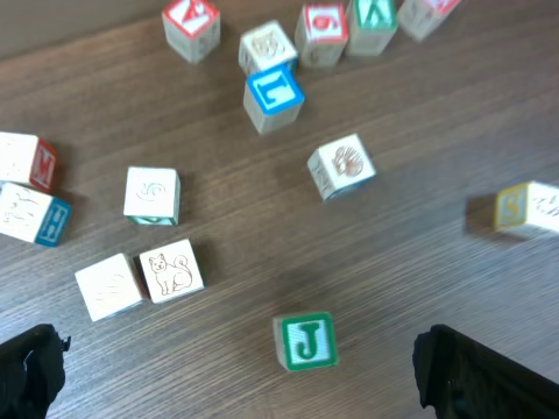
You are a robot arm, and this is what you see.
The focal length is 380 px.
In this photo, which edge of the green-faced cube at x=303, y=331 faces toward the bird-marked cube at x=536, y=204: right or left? Right.
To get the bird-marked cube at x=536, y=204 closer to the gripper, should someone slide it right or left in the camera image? Left.
